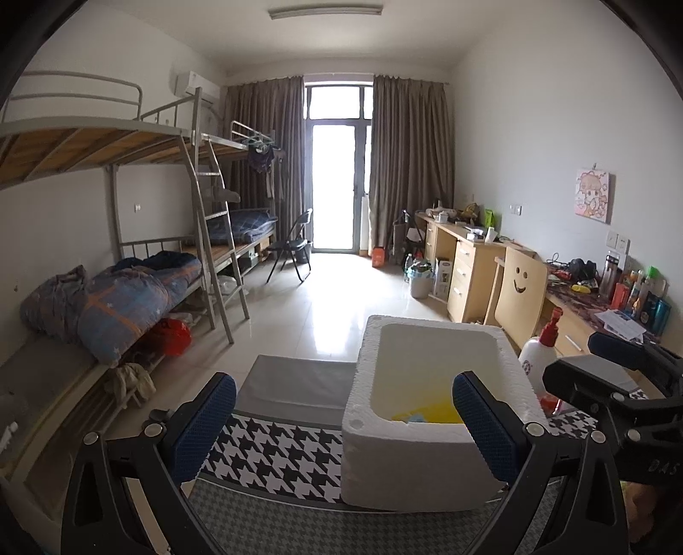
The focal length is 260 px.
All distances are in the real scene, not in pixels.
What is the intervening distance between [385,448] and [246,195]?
3.940 m

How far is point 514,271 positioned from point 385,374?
44.99 inches

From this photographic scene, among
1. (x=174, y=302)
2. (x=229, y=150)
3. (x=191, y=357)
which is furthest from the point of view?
(x=229, y=150)

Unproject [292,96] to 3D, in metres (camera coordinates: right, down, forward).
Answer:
(-0.720, -2.835, 2.855)

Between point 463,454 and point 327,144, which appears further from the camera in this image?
point 327,144

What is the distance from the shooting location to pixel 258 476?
0.263m

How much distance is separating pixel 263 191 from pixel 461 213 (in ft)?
8.664

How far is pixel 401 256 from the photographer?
3.269 m

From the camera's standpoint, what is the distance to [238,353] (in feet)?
5.501

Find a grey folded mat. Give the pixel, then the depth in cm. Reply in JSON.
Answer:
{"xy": [299, 380], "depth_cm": 43.9}

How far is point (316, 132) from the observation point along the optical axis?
325.3 centimetres

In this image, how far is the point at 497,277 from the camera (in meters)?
1.331

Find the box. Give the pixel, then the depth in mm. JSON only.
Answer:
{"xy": [410, 465], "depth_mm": 174}

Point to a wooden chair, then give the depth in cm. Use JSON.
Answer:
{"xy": [519, 295], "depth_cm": 106.7}

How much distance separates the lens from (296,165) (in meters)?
3.253

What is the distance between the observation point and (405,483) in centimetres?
18.9

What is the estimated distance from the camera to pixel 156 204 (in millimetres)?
2162

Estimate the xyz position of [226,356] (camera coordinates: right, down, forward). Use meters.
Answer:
(-0.792, 0.397, 1.630)

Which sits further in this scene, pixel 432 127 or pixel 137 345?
pixel 432 127

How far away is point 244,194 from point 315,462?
12.714 ft
